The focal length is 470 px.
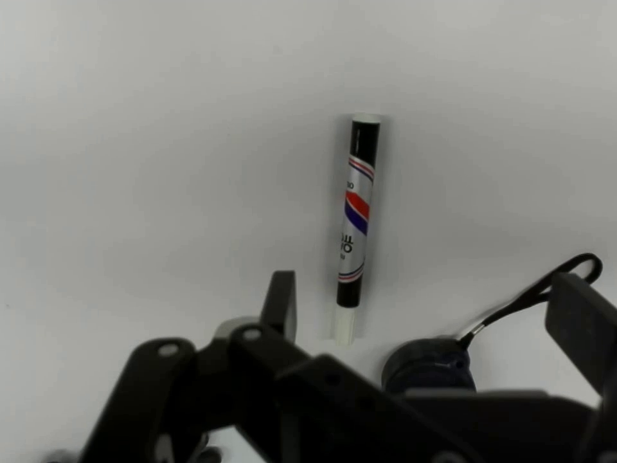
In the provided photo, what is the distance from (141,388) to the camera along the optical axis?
97 millimetres

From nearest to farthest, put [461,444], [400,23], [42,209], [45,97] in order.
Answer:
1. [461,444]
2. [400,23]
3. [45,97]
4. [42,209]

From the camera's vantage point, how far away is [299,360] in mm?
103

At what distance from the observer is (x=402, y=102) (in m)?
0.269

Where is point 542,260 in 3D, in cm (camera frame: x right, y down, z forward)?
(15.1, 1.9, 29.6)

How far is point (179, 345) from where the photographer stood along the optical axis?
112 mm

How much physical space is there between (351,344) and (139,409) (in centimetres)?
24.2

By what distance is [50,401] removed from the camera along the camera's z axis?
0.345m

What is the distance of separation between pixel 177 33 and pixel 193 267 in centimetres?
13.9

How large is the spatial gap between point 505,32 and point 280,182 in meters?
0.153

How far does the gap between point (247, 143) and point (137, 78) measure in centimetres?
7.0

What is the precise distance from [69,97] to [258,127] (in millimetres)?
107

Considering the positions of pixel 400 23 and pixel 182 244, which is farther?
pixel 182 244

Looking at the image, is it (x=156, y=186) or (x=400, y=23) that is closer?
(x=400, y=23)

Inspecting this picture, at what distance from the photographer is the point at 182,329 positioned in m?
0.322

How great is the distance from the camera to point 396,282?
305 millimetres

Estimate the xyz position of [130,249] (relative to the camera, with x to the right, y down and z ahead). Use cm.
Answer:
(-11.2, 1.2, 30.5)

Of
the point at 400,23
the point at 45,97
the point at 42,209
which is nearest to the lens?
the point at 400,23

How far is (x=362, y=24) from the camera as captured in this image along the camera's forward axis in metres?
0.257

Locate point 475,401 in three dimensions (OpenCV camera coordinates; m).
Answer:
(0.034, 0.034, 0.093)

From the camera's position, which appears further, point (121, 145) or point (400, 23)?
point (121, 145)

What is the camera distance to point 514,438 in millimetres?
83

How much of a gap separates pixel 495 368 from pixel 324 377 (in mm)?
272
